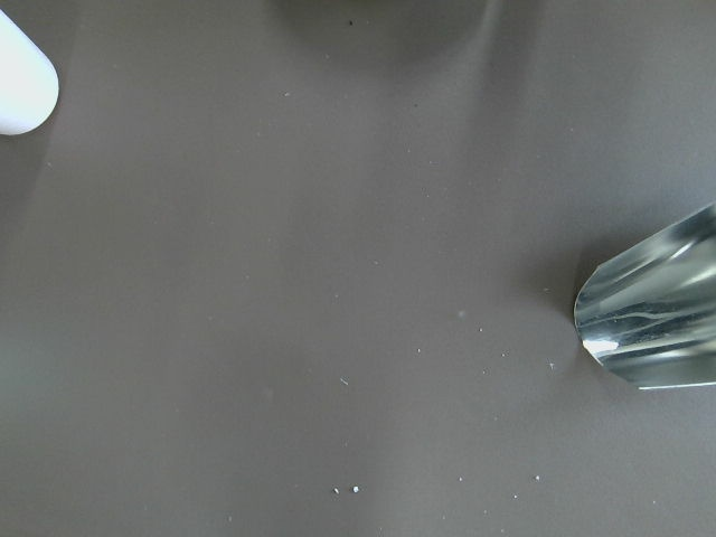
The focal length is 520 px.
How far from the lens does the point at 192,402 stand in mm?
302

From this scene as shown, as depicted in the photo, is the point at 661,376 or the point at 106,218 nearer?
the point at 661,376

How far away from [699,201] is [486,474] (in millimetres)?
199

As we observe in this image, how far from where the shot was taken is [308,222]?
30.7 cm

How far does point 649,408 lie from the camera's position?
0.949 feet

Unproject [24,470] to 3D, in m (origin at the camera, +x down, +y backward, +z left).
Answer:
(0.120, -0.304, 0.198)

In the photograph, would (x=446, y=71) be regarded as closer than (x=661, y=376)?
No

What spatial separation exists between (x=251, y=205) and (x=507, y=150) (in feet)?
0.508

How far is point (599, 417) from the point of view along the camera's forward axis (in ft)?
0.952

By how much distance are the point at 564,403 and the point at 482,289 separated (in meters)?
0.078

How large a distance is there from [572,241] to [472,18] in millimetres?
146

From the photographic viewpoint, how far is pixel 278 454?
0.297 metres

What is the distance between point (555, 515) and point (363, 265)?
176 mm

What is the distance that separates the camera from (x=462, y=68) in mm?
309

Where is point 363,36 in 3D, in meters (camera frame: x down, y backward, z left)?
(-0.140, -0.314, -0.002)

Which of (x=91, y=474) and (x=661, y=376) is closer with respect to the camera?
(x=661, y=376)

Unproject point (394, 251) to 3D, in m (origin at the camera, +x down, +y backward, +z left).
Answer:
(-0.009, -0.303, -0.020)

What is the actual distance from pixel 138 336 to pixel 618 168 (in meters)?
0.298

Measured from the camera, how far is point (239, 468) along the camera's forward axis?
0.298 m

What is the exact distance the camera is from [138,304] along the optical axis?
0.308m

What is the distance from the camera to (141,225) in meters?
0.312
